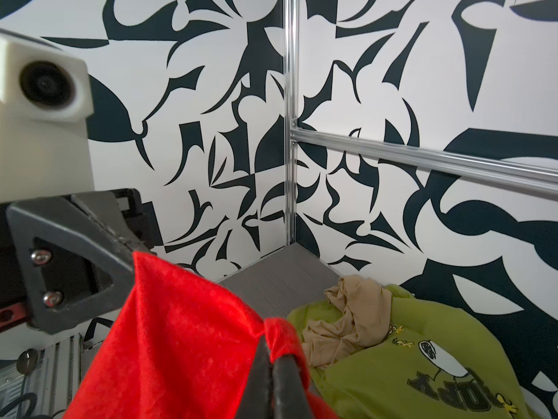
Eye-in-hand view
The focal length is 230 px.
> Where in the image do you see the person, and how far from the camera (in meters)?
person not found
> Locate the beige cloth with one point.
<348, 318>
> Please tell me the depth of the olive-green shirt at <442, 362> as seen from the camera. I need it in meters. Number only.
0.438
